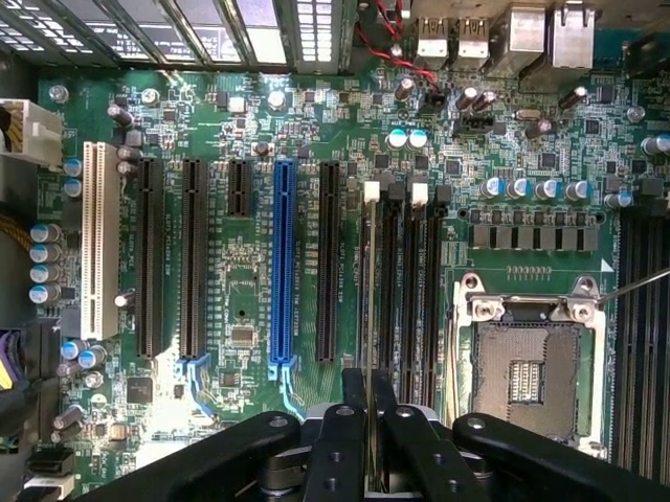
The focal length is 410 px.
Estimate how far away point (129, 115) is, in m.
0.188
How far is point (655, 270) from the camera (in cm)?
19.3
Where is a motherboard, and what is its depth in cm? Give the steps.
Position in the image: (252, 235)
Edge pixels: (37, 282), (618, 243)
Size in the image = √((618 - 37)² + (282 - 243)²) = 582 px
Physical size ≈ 27.1 cm
Depth = focal length · physical size / size in the image = 410 · 27.1 / 582 = 19.1 cm
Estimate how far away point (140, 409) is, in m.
0.193
